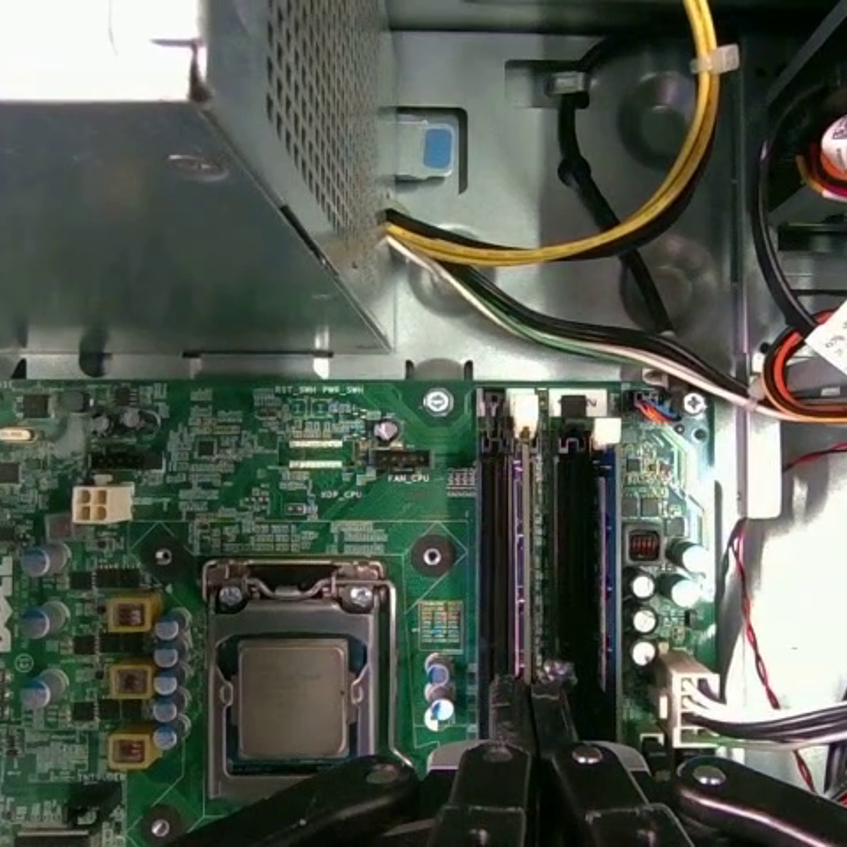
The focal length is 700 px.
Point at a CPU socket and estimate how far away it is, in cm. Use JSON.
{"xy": [293, 689], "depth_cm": 18.9}
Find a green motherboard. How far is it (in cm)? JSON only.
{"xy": [274, 468], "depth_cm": 19.7}
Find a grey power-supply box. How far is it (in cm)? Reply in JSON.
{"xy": [99, 230], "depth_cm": 9.1}
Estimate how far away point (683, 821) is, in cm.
8.9
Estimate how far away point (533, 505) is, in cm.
19.4
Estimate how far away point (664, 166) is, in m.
0.21
